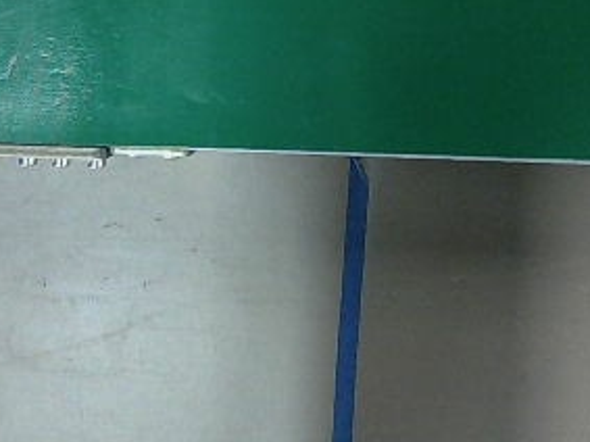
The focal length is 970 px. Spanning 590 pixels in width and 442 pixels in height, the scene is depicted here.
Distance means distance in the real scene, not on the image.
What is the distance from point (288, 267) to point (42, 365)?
131mm

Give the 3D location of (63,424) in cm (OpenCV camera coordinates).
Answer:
(-11.5, 10.0, 49.1)

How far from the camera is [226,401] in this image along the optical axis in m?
0.489

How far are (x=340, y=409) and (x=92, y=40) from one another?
22.1 cm

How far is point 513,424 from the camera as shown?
1.612 feet

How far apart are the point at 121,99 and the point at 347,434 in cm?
20.9

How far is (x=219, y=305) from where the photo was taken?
0.479 metres

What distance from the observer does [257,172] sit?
18.37 inches

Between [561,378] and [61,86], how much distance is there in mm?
280

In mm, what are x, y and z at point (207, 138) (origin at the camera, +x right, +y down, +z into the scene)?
(-36, -34, 394)

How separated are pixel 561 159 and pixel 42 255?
0.817ft

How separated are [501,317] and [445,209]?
61 mm

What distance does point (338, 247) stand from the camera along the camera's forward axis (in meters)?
0.474

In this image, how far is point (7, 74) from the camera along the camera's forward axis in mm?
389

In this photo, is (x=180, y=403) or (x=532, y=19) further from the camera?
(x=180, y=403)

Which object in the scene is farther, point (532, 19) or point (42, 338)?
point (42, 338)

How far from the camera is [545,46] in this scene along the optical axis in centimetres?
38.8

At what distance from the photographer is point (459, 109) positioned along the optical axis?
39.3 cm

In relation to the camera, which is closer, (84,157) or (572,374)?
(84,157)

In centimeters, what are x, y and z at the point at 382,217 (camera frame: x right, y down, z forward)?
(4.3, -0.2, 47.1)

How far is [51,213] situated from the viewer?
1.544ft
